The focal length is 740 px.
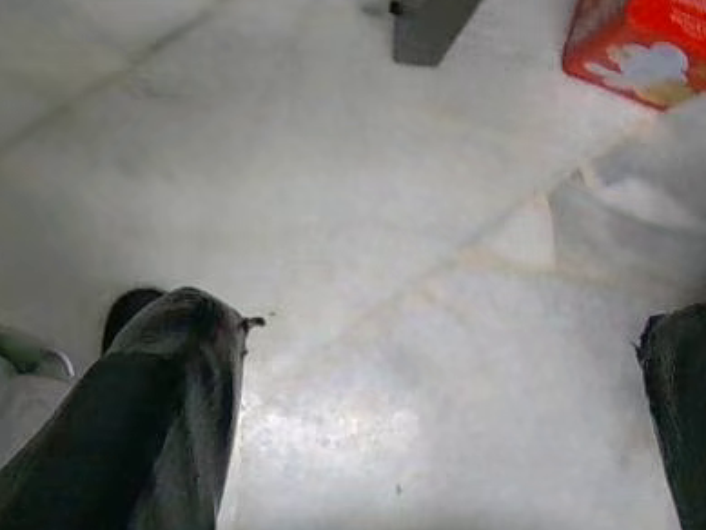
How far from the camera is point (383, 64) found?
62.1cm

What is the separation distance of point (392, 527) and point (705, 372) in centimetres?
58.2

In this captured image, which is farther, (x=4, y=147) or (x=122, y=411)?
(x=4, y=147)

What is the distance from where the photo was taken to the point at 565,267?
0.648 metres

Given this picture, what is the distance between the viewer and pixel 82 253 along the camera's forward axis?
600 mm

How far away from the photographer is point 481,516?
0.635 metres

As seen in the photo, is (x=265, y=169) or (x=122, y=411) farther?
(x=265, y=169)

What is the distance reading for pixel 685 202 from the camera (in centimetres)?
66.0

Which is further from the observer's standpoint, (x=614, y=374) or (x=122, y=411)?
(x=614, y=374)

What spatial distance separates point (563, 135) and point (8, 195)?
0.458 m

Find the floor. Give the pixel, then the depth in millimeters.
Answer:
[354,231], 625 millimeters

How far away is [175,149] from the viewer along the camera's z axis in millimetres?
605

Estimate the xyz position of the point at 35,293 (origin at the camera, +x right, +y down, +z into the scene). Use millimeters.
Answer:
(-251, 23, 597)

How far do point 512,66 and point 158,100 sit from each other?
29.4 centimetres

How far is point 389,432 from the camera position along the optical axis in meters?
0.630

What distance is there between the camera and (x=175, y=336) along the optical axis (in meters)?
0.083

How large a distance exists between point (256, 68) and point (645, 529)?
0.527m

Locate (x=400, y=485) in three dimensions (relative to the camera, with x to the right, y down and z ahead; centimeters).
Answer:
(4.0, 19.0, 62.8)
